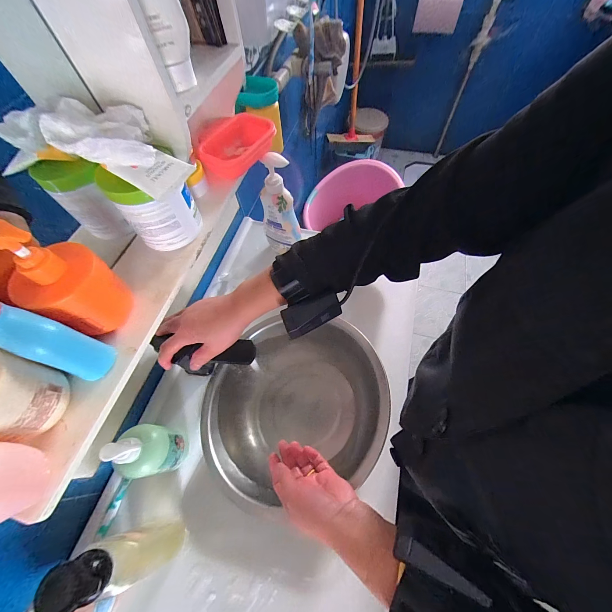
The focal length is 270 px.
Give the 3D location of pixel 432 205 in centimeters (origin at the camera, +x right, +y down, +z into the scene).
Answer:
(11.6, -9.2, 24.8)

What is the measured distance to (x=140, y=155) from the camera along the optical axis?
291mm

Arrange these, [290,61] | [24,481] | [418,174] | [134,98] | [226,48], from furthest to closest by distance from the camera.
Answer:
[418,174], [290,61], [226,48], [134,98], [24,481]

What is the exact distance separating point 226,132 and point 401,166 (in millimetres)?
1923

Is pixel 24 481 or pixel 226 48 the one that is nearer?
pixel 24 481

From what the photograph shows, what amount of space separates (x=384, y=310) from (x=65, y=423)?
0.57m

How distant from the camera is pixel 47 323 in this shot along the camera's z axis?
9.72 inches

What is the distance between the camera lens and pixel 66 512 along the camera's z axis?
1.356ft

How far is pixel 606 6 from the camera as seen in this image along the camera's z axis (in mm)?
1161

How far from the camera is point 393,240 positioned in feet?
0.92

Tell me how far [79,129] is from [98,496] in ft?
1.74

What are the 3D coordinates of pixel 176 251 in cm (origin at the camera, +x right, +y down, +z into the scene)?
(-18.6, -7.7, 38.7)

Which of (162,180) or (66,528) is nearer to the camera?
(162,180)

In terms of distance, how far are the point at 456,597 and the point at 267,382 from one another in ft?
1.37

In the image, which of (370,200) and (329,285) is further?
(370,200)

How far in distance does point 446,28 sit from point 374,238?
1.82m

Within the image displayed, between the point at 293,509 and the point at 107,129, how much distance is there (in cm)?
44.9

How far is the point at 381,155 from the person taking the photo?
190.7cm

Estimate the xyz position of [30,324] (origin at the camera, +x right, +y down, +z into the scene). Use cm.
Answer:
(-24.0, 1.6, 23.6)

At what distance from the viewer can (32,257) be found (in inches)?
9.62

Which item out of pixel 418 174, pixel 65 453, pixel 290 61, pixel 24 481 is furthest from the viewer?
pixel 418 174

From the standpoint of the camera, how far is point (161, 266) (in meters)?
0.38

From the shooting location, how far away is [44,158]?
1.016 feet
